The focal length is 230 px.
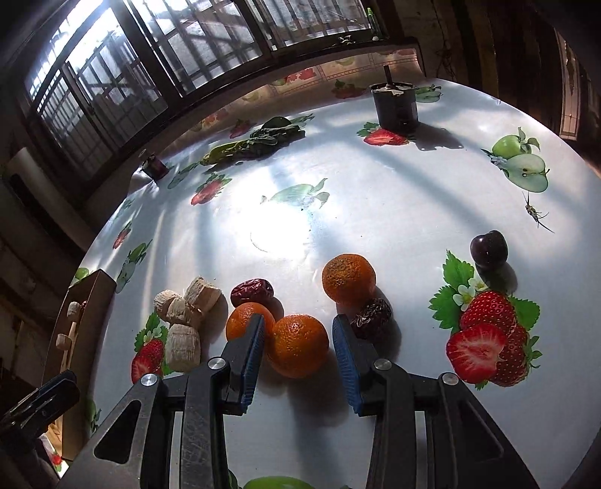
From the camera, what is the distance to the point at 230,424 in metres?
0.12

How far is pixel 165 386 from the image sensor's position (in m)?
0.07

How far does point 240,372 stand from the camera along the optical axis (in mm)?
76

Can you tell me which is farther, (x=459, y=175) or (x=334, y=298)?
(x=459, y=175)

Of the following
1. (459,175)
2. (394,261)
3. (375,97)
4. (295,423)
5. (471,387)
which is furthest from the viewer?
(375,97)

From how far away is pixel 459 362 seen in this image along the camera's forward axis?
93 millimetres

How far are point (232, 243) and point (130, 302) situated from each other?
166mm

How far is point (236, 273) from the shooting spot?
193mm

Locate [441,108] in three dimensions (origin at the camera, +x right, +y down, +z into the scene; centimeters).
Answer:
(22.9, -23.8, 25.2)

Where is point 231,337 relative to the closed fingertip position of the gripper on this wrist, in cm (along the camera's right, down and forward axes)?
(-4.1, 1.1, 0.2)

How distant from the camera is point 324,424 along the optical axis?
0.10 m

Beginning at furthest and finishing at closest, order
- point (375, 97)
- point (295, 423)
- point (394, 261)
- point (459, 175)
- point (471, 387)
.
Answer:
point (375, 97), point (459, 175), point (394, 261), point (295, 423), point (471, 387)

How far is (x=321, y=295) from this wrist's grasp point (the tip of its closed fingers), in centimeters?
3.1

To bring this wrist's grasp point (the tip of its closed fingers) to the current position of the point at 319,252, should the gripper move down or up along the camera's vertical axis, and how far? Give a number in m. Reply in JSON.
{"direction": "up", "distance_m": 0.042}

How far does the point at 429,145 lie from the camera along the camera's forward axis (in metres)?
0.21

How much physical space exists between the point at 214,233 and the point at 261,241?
2.86 inches

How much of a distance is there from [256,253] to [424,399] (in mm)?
169

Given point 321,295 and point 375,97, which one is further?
point 375,97

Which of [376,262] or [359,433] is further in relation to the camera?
[376,262]

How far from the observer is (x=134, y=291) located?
24.6 centimetres

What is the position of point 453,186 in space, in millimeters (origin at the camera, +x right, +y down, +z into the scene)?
(140, -65, 164)

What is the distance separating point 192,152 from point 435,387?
0.69m

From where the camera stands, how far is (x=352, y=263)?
128 mm

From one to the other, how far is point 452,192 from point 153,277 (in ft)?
1.09

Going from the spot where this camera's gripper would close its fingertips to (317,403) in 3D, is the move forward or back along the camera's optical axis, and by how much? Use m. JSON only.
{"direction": "back", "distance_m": 0.018}

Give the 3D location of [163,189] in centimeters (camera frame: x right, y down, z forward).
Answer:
(-31.4, -16.6, 45.7)

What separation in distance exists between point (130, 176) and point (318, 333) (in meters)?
1.74
